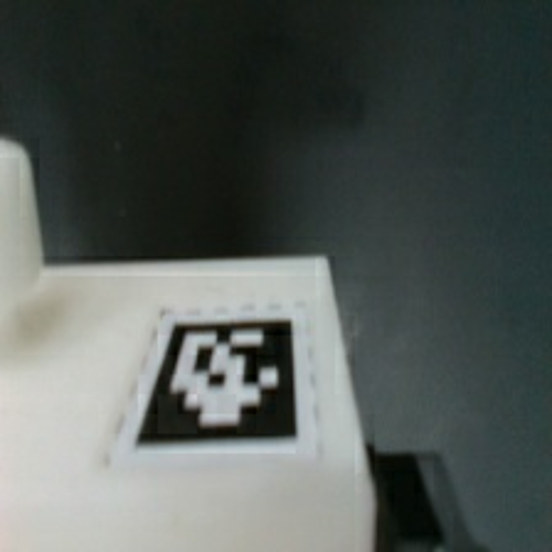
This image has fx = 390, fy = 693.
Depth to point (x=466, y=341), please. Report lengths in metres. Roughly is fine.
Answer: Point (x=466, y=341) sits 0.14 m from the camera.
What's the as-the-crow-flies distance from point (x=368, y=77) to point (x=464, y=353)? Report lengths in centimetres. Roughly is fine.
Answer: The distance separating point (x=368, y=77) and point (x=464, y=353) is roughly 7 cm.
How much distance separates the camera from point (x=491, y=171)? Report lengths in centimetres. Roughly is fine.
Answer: From where the picture was taken, point (x=491, y=171) is about 12 cm away.
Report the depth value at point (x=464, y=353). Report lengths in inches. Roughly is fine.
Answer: The depth of point (x=464, y=353) is 5 in.
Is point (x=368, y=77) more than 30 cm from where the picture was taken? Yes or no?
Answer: No
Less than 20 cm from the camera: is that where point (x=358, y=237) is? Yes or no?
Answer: Yes
